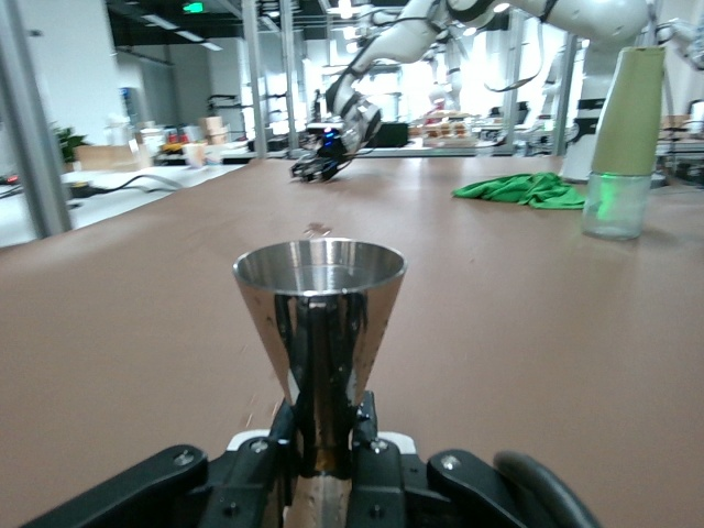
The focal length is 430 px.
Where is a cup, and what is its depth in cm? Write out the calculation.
Pixel: (617, 198)
Edge pixels: (610, 238), (620, 175)
Span in pixels = √((620 − 610)² + (238 − 175)²) = 64 px
True span ≈ 8.2 cm
Depth = focal length × true span ÷ span in pixels = 430 × 8.2 ÷ 64 = 55.1 cm
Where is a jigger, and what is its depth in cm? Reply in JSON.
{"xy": [319, 296], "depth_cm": 10.0}
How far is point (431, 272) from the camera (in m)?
0.460
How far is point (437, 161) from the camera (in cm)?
157.9
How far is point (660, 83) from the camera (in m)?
0.507
